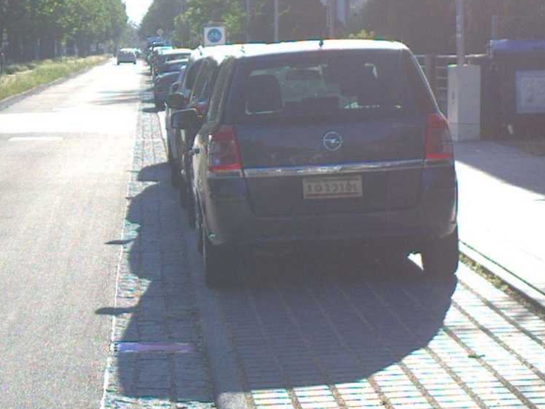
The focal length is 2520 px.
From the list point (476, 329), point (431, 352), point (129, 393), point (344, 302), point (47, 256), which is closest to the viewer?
point (129, 393)

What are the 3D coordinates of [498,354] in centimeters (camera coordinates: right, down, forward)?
(116, 76, 1309)

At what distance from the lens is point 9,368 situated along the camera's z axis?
13.0 metres

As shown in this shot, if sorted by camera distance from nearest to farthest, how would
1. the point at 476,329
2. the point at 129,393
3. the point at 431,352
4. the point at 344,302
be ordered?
the point at 129,393
the point at 431,352
the point at 476,329
the point at 344,302

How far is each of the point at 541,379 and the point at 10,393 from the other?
253 centimetres

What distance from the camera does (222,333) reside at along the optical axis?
14843 mm

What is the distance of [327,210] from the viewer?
16.5 metres

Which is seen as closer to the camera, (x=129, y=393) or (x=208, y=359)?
(x=129, y=393)

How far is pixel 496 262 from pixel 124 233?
5069 mm

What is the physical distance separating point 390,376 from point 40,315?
381 cm

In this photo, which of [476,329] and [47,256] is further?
[47,256]

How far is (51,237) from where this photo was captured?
2166 centimetres

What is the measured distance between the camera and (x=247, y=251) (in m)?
16.9

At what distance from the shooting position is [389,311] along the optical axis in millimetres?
15319

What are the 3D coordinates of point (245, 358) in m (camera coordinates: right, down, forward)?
(-0.14, 0.81, 13.45)

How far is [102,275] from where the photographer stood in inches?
719

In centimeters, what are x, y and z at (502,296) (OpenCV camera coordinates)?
(144, 57, 1596)

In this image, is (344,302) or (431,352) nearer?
(431,352)

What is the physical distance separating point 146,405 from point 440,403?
1.39 m

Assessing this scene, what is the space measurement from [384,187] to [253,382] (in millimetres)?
4339

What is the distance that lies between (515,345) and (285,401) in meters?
2.19

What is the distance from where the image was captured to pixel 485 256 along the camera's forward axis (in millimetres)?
18259

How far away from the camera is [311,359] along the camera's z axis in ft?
43.3
